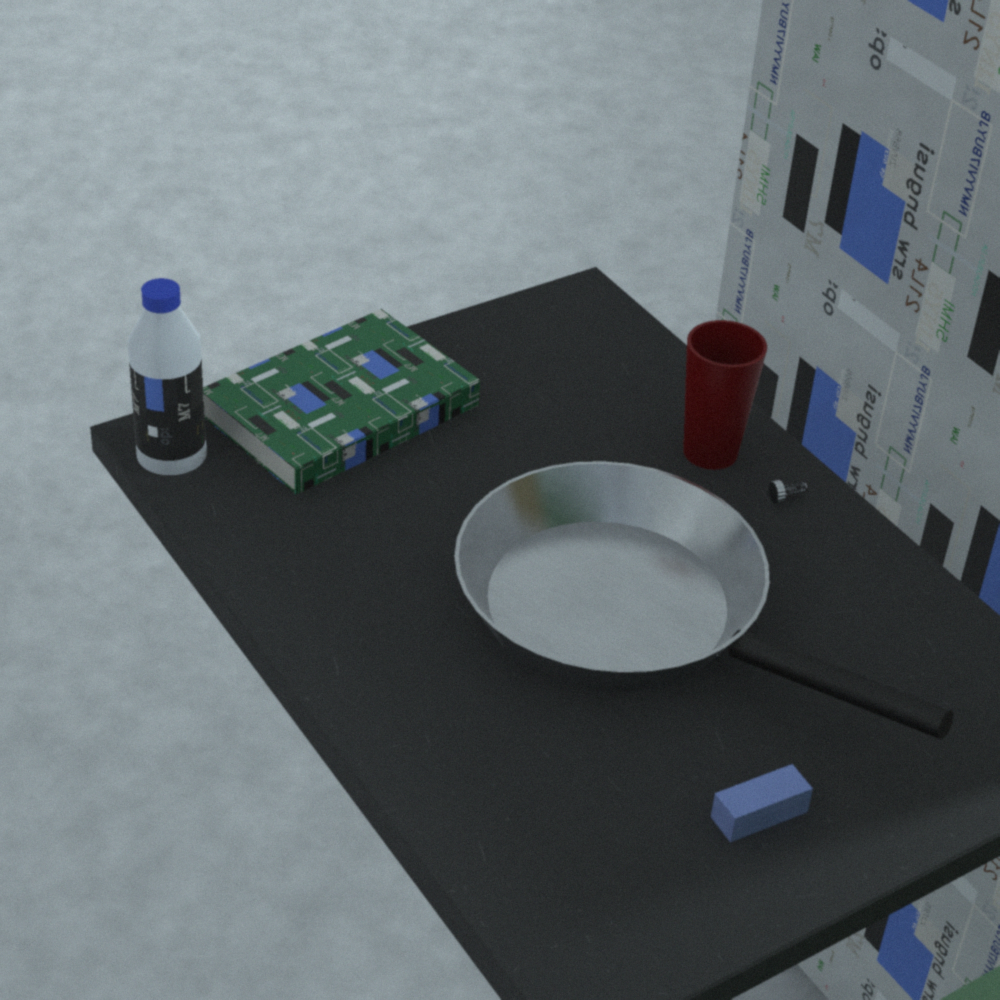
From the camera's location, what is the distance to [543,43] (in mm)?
4108

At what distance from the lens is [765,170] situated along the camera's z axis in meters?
1.919

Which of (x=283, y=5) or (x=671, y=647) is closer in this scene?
(x=671, y=647)

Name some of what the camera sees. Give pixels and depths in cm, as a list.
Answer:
- cup (720,390): 161.5 cm
- pan (637,586): 155.4 cm

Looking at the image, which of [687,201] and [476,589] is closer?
[476,589]

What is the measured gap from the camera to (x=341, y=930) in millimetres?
2352

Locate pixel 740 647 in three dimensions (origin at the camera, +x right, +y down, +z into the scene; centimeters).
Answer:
(17.6, 10.8, 145.5)

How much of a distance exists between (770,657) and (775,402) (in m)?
0.630

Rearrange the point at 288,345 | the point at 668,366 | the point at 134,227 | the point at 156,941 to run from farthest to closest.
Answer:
the point at 134,227 > the point at 288,345 > the point at 156,941 > the point at 668,366

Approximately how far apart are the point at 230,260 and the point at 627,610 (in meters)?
2.041

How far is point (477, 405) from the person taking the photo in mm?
1728

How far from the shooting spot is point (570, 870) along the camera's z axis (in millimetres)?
1339

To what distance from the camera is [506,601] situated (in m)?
1.533

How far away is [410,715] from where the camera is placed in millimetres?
1441

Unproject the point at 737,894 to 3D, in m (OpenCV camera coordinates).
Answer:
(0.159, 0.264, 1.331)

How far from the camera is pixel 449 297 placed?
133.01 inches

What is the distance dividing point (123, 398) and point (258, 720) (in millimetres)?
733

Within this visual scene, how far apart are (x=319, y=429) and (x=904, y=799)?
22.33 inches
